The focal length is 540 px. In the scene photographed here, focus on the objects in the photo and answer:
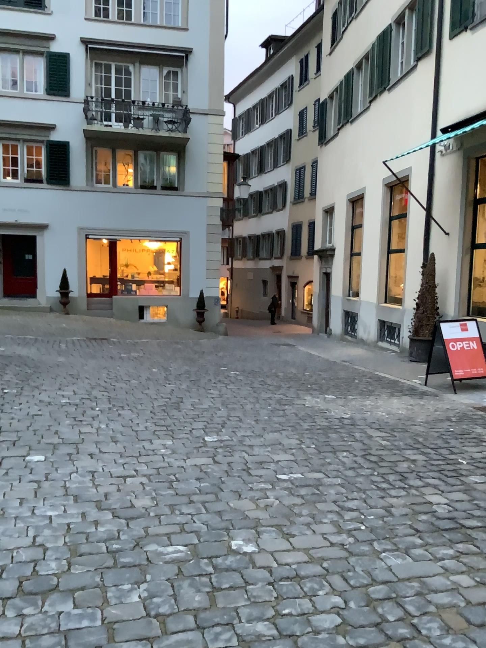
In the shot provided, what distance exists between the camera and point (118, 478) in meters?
3.40

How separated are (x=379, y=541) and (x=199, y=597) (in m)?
1.05

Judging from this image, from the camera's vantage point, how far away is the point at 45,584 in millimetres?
2211

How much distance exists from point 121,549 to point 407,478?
207 centimetres

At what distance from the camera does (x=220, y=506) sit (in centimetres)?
309

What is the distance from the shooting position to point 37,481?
3.26 m

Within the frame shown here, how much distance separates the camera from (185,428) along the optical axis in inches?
185

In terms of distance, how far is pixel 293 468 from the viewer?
3820 millimetres

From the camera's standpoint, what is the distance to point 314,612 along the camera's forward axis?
2141 millimetres

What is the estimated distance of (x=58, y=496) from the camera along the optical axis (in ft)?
10.1

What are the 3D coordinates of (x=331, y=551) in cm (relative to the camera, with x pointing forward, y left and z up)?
(262, -44, -114)

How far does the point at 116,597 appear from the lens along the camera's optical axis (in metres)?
2.15

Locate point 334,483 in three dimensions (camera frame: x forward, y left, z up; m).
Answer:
(3.56, -0.61, -1.10)

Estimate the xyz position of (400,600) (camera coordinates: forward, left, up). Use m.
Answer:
(2.26, -0.66, -1.18)

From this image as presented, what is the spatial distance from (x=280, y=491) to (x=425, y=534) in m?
0.89
